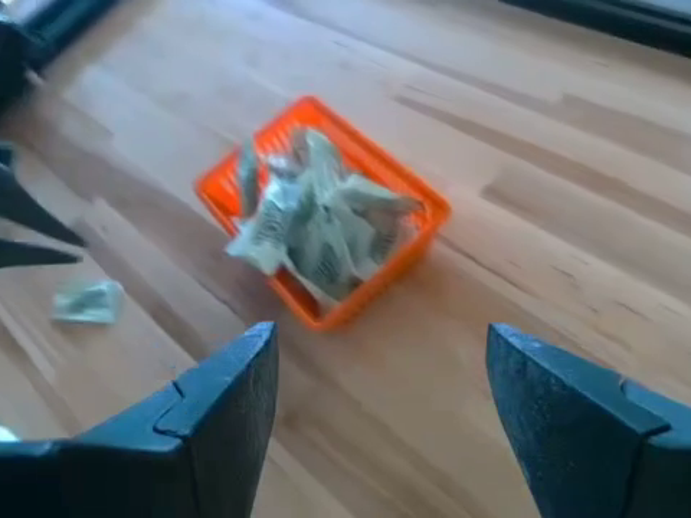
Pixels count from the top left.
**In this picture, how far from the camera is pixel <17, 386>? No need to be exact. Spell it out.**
Thirty-seven centimetres.

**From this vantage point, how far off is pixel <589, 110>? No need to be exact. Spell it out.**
Thirty-five centimetres.

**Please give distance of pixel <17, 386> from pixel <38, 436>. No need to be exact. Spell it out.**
Five centimetres.

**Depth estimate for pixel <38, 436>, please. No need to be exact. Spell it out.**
Thirty-four centimetres.

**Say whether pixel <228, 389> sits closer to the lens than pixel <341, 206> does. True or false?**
True.

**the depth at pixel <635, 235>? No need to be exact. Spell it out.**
Thirty-one centimetres.

